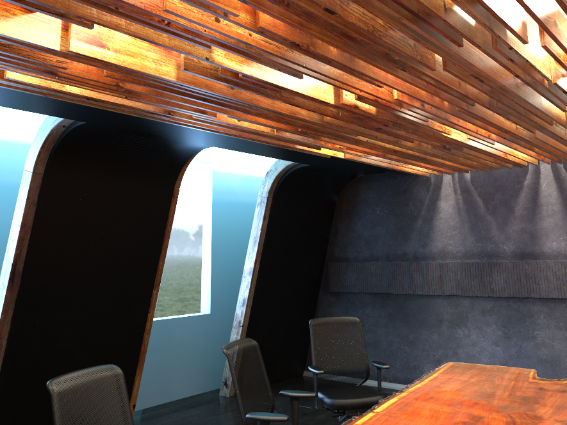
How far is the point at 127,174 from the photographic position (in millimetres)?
5990

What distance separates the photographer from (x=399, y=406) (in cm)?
411

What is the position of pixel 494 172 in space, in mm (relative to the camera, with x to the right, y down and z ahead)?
(2825, -532, 7461)

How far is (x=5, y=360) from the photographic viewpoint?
5513mm

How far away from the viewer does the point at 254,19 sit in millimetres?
2605

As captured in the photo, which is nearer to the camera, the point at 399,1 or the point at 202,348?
the point at 399,1

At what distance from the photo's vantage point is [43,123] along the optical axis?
5219 millimetres

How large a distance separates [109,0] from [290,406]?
11.3 feet

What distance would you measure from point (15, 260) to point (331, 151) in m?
3.28

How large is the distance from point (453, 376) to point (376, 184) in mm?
3997

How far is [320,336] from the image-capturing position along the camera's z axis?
232 inches

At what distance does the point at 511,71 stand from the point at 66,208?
4271 millimetres

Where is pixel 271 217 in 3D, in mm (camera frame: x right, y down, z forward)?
(-159, 68, 7939)

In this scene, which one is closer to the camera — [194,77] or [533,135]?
[194,77]

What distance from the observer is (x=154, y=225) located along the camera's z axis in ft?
21.1

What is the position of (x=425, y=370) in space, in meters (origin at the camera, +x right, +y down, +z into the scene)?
(1.94, 2.14, 8.02)

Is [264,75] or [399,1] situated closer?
[399,1]

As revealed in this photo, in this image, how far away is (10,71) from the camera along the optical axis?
3193 millimetres

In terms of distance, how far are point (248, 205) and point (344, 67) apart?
20.2 ft

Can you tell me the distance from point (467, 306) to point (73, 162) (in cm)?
527

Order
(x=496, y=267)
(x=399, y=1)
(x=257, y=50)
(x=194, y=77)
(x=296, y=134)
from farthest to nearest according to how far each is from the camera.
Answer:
(x=496, y=267) > (x=296, y=134) > (x=194, y=77) > (x=257, y=50) > (x=399, y=1)

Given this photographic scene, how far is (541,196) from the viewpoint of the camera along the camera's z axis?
708cm

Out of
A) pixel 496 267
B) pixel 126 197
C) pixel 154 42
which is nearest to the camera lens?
pixel 154 42
